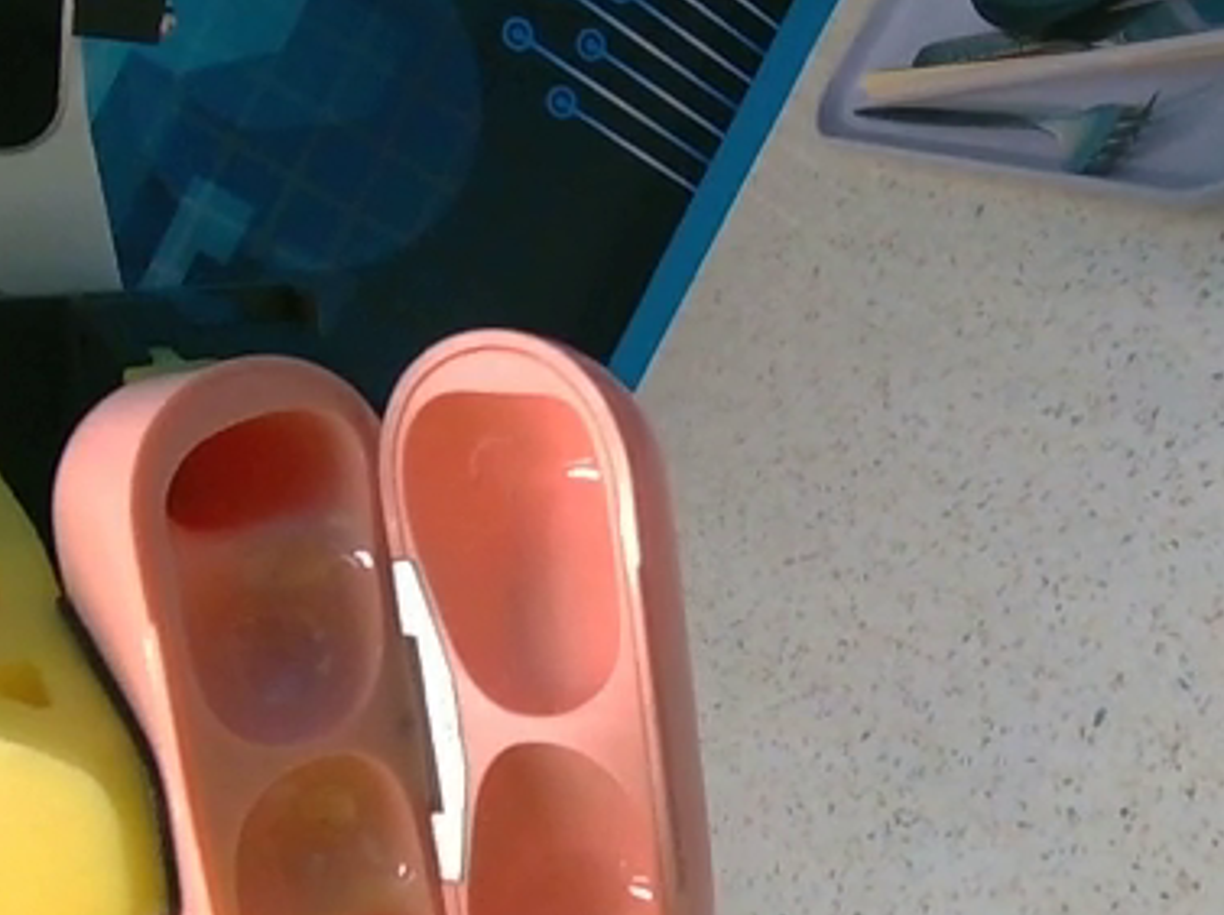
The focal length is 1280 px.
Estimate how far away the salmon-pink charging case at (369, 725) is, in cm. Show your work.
True span: about 4.0 cm
Endpoints: (155, 750), (690, 690)
Span in the image = sqrt((690 - 155)^2 + (750 - 690)^2) = 538 px
Depth = focal length * true span / span in the image = 1280 * 4.0 / 538 = 9.5 cm
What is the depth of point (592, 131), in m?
0.737
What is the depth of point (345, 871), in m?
0.102
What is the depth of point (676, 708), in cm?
10.0
